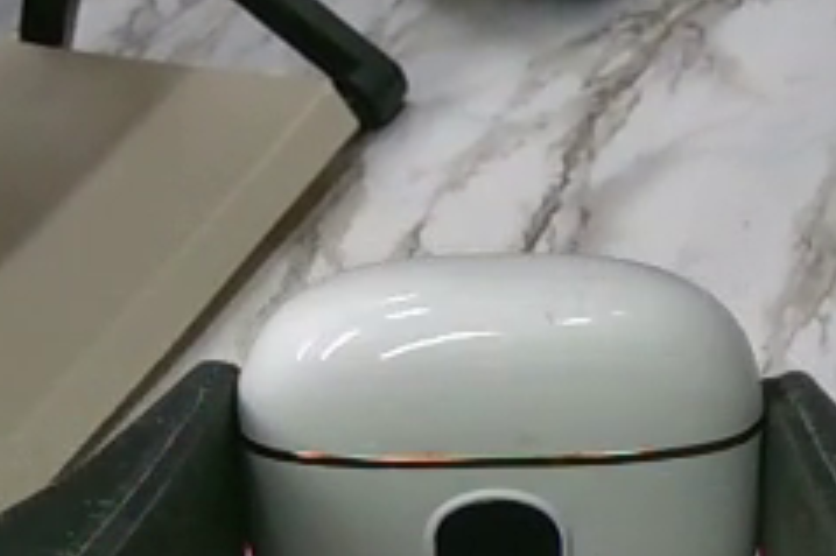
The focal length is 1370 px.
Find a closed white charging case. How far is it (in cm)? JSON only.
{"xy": [498, 501], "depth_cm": 12.9}
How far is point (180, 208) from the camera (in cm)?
50.3
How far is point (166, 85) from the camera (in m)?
0.572
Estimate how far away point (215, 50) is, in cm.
64.9
